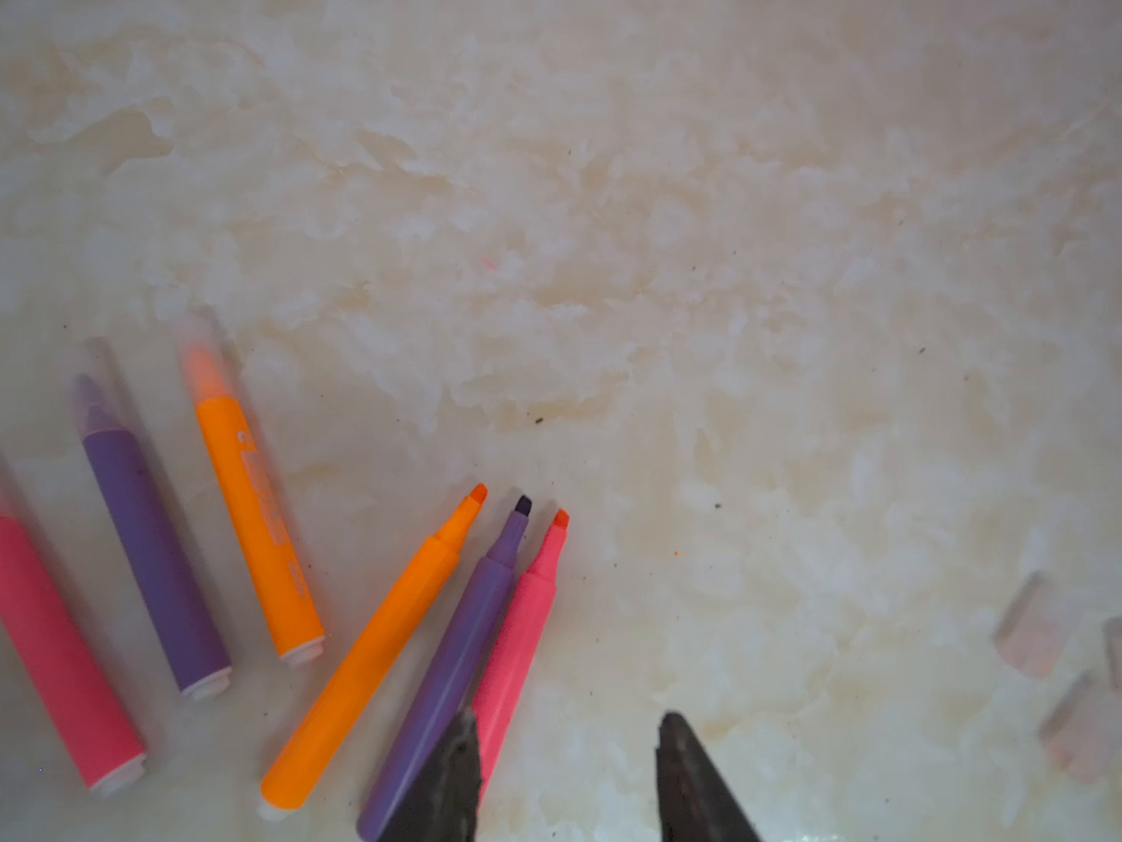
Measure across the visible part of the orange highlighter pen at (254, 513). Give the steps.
True span: about 14.2 cm
Opposite edges: (183, 314), (307, 661)
Span in the image = sqrt((307 - 183)^2 + (661 - 314)^2) = 368 px
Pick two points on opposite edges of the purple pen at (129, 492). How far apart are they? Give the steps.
True span: about 14.2 cm
Opposite edges: (70, 348), (212, 694)
Span in the image = sqrt((212 - 70)^2 + (694 - 348)^2) = 374 px
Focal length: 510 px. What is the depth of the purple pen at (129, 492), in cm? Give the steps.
Distance from the camera = focal length * true span / span in the image = 510 * 14.2 / 374 = 19.4 cm
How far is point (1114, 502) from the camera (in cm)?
23.6
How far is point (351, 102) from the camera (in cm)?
24.2
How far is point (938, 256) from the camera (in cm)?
25.6
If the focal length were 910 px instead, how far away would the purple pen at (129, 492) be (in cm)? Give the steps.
Distance from the camera = focal length * true span / span in the image = 910 * 14.2 / 374 = 34.6 cm
